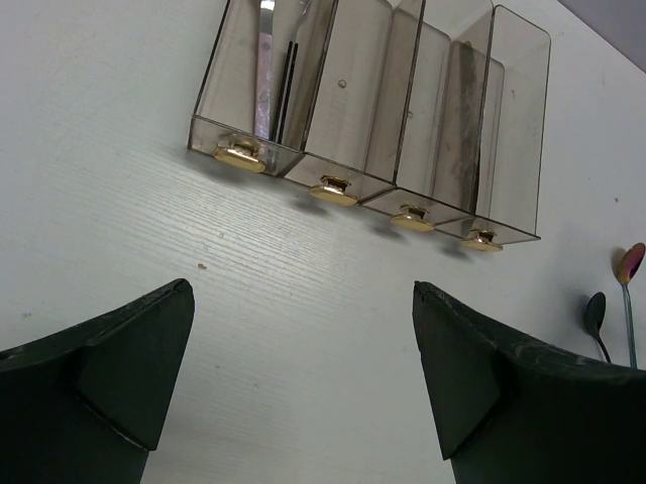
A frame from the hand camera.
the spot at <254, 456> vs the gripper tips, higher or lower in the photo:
lower
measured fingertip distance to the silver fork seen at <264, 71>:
255 millimetres
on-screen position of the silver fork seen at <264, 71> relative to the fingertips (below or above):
above
